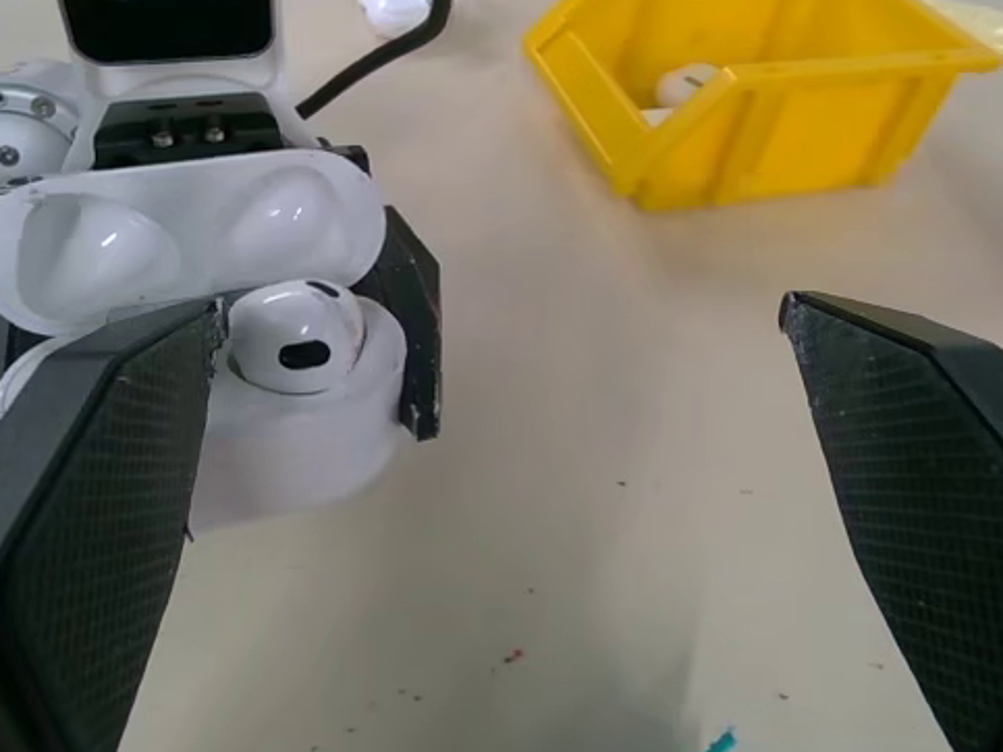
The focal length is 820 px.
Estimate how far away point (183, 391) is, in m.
0.089
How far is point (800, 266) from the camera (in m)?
0.340
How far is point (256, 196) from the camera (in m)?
0.115
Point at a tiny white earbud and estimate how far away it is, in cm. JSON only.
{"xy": [297, 333], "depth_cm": 11.1}
